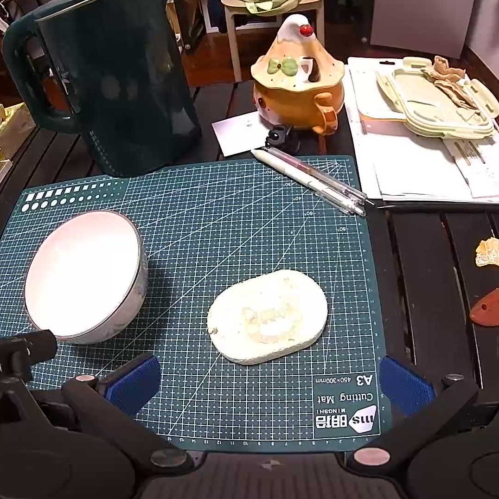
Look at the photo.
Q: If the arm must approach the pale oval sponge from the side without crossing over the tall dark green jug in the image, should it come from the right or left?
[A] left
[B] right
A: B
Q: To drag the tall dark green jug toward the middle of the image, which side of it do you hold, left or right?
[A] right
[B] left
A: A
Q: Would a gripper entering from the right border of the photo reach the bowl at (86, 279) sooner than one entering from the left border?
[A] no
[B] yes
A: A
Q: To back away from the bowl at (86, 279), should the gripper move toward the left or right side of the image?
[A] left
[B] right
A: B
